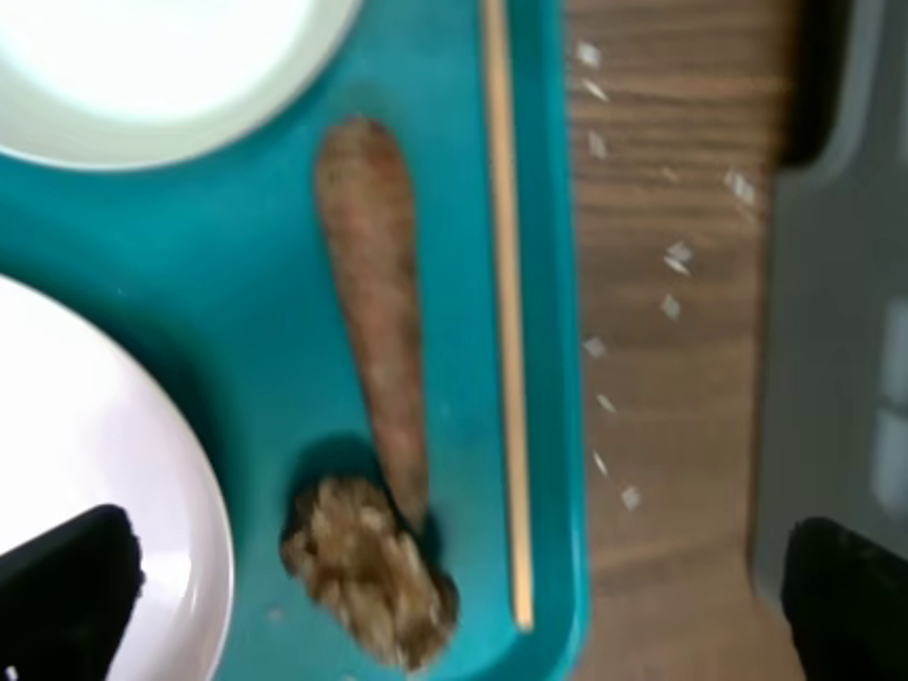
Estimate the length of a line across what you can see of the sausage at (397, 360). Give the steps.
Actual size ≈ 12.0 cm
Edge pixels: (349, 120), (427, 509)
Apparent size = √((427 − 349)² + (509 − 120)²) = 397 px
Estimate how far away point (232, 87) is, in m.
0.191
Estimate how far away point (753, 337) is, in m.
0.241
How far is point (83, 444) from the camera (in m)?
0.201
